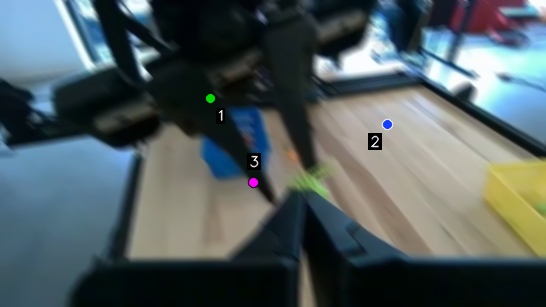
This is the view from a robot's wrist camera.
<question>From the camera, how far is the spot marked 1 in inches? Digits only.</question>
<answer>5.5</answer>
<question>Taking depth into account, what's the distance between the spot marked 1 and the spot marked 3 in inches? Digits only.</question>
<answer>1.9</answer>
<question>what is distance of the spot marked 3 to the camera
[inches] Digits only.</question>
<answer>5.2</answer>
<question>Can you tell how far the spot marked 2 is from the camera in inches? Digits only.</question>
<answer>24.4</answer>
